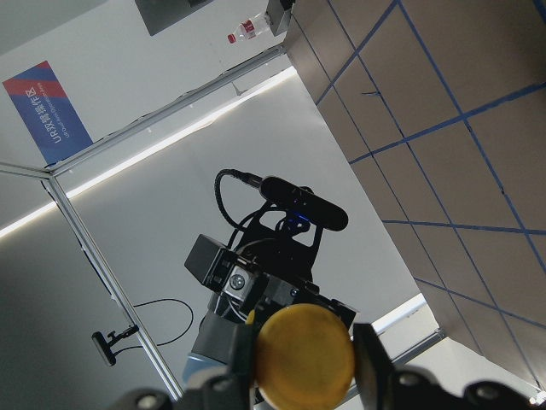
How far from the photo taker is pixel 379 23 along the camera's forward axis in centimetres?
79.3

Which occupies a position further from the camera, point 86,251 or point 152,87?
point 152,87

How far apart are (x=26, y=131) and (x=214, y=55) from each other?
1.203 metres

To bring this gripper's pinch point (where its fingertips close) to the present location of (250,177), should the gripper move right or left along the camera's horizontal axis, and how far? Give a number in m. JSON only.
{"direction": "left", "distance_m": 0.038}

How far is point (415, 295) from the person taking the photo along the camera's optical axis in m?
2.460

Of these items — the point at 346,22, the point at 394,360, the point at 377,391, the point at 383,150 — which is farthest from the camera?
the point at 394,360

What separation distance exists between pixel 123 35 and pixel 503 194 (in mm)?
2330

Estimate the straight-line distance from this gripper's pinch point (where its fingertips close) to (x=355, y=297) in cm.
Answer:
236.9

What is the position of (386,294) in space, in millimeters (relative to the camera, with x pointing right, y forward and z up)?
(673, 2442, -568)

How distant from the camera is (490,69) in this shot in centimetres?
59.1

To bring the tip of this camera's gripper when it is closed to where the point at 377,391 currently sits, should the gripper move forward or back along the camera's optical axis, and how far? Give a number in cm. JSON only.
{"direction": "back", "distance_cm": 3.8}

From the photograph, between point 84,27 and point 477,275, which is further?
point 84,27

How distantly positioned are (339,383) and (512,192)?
2.245ft

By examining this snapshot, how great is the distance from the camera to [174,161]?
7.479ft

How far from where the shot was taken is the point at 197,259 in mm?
267

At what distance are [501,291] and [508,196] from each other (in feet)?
1.047

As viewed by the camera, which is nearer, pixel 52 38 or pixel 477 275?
pixel 477 275

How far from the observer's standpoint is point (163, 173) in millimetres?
2277

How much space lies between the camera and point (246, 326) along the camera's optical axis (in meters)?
0.154

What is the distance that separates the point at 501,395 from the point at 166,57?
2571mm

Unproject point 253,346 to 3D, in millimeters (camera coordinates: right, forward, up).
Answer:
(-9, 147, -54)

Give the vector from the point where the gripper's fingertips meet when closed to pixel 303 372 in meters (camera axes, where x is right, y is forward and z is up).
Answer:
(-0.002, -0.017, -0.001)

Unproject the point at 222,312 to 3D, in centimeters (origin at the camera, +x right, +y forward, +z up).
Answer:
(-6.2, 44.0, -12.2)

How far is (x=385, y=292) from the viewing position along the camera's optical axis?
96.12 inches

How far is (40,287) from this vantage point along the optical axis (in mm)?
2239

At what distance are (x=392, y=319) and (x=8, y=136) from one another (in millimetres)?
2550

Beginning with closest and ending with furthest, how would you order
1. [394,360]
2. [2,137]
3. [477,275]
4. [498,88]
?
[498,88] → [477,275] → [394,360] → [2,137]
